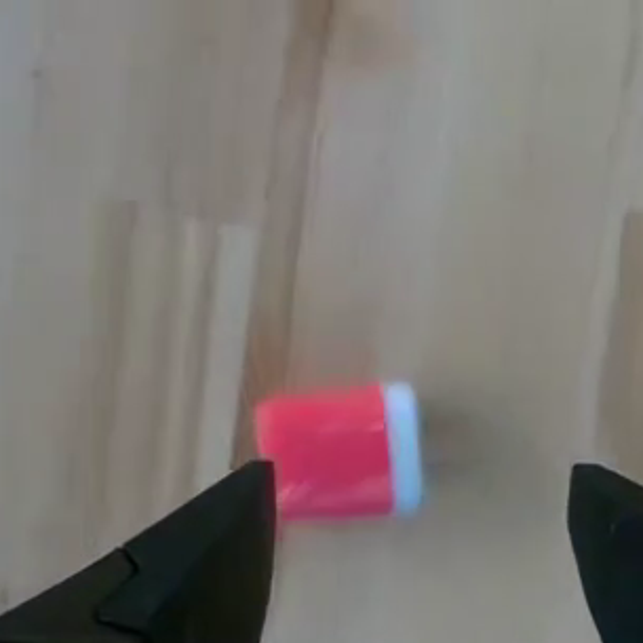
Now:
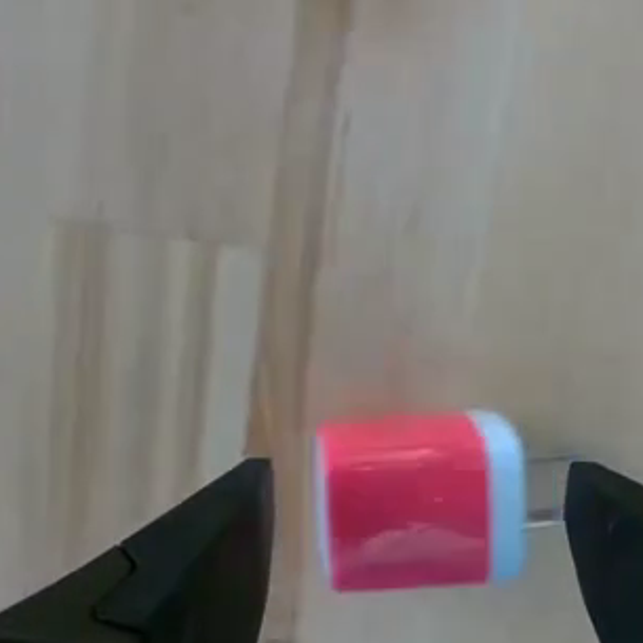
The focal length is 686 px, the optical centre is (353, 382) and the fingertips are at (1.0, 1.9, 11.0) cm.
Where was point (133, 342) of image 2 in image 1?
[153, 310]
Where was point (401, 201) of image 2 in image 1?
[368, 198]
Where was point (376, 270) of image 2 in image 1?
[346, 257]
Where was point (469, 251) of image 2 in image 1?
[421, 240]
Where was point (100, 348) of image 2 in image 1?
[127, 315]
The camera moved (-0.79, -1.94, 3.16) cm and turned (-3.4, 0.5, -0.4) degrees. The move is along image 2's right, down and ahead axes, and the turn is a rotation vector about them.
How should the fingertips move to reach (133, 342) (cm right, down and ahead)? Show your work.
Match in image 1: (153, 310)
Lens distortion: small
Without the rotation = (153, 310) rotated by (3.4, -0.5, 0.4) degrees = (145, 267)
Shift in y = 267 - 342 = -75 px
Pixels from centre = 267 - 382 = -115 px
Depth = (focal length × move down - pixels from centre × move ahead) / shift = (686 × (-1.94) - (-115) × 3.16) / (-75) = (-1330.84 - (-363.4)) / (-75) = -967.44 / (-75) = 12.9 cm
Right of the camera = (x - centre x) × depth / focal length = (133 - 353) × 12.9 / 686 = -4.1 cm
Down from the camera = (y - centre y) × depth / focal length = (342 - 382) × 12.9 / 686 = -0.8 cm
From the fingertips = (right, down, depth) - fingertips = (-4.1, -0.8, 12.9) - (1.0, 1.9, 11.0) = (-5.1, -2.7, 1.9) cm
Between the fingers? no
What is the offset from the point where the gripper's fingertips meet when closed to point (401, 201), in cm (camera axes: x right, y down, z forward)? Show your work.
Match in image 1: (368, 198)
Lens distortion: small
Without the rotation = (368, 198) rotated by (3.4, -0.5, 0.4) degrees = (364, 154)
Shift in y = 154 - 201 = -47 px
Pixels from centre = 154 - 382 = -228 px
Depth = (focal length × move down - pixels from centre × move ahead) / shift = (686 × (-1.94) - (-228) × 3.16) / (-47) = (-1330.84 - (-720.48)) / (-47) = -610.36 / (-47) = 13.0 cm
Right of the camera = (x - centre x) × depth / focal length = (401 - 353) × 13.0 / 686 = 0.9 cm
Down from the camera = (y - centre y) × depth / focal length = (201 - 382) × 13.0 / 686 = -3.4 cm
From the fingertips = (right, down, depth) - fingertips = (0.9, -3.4, 13.0) - (1.0, 1.9, 11.0) = (-0.1, -5.3, 2.0) cm
Between the fingers? no
